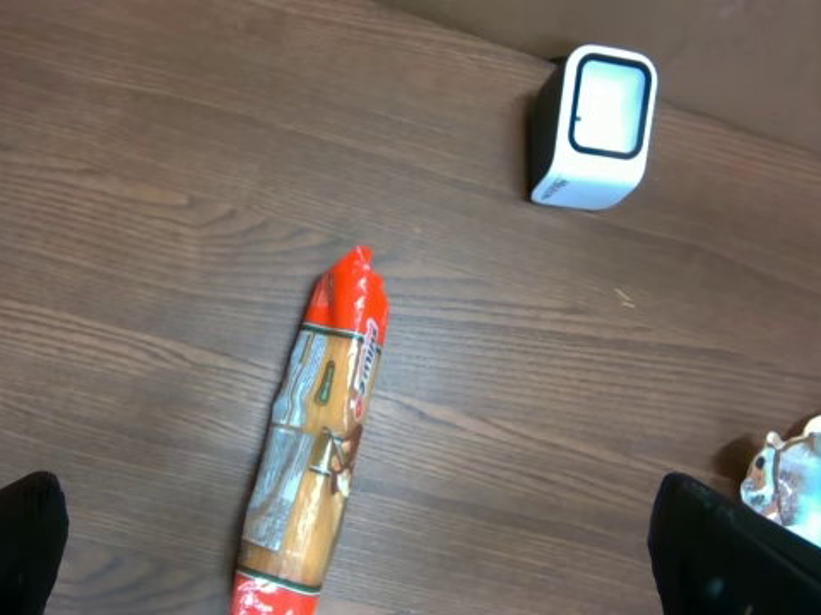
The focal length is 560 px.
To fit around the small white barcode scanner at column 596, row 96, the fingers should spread 4.0 inches.
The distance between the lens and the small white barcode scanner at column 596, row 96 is 18.7 inches.
